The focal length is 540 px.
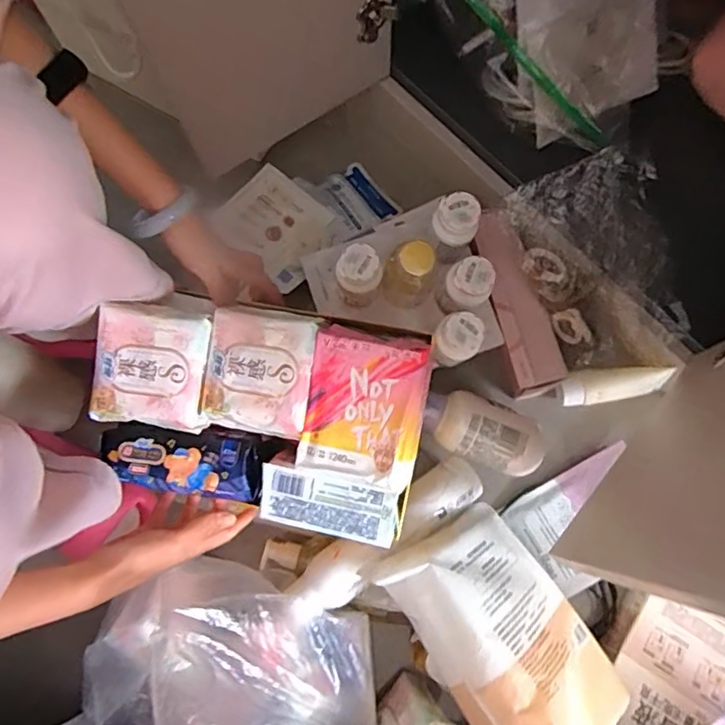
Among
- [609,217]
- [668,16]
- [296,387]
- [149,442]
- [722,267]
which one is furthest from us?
[722,267]

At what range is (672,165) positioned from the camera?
2.454 feet

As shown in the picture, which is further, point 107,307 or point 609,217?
point 609,217

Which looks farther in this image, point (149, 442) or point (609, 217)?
point (609, 217)

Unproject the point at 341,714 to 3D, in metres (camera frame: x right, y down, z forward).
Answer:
(-0.021, 0.342, 0.534)

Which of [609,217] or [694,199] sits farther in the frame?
[694,199]

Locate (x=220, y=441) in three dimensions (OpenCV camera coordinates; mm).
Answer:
(-133, 74, 509)

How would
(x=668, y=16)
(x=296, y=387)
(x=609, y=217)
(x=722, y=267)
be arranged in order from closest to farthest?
(x=296, y=387) → (x=609, y=217) → (x=668, y=16) → (x=722, y=267)

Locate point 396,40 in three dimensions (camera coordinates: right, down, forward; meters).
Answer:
(0.044, -0.424, 0.702)

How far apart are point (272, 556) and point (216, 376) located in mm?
272

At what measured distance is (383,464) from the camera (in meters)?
0.451

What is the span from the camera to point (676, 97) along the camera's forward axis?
70.8 cm

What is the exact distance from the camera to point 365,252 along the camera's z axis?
1.819 ft

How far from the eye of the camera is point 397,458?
451 millimetres

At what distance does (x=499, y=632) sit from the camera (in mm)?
498

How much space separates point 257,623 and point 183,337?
266 millimetres

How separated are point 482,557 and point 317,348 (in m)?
0.285

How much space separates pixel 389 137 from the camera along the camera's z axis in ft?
2.544

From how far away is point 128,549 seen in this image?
475mm

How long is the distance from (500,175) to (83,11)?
568mm

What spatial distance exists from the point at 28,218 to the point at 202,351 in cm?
22.5

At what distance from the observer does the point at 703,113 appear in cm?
69.8

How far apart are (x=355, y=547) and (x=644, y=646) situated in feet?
1.074
